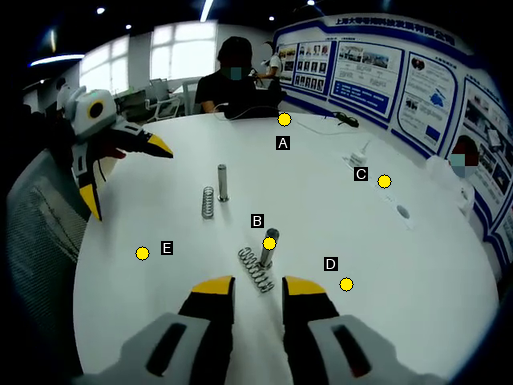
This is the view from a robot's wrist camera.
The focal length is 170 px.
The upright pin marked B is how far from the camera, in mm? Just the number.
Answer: 139
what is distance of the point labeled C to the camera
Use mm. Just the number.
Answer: 353
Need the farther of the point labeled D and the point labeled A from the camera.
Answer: point labeled A
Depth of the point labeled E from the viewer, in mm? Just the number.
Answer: 160
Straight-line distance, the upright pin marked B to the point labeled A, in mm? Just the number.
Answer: 627
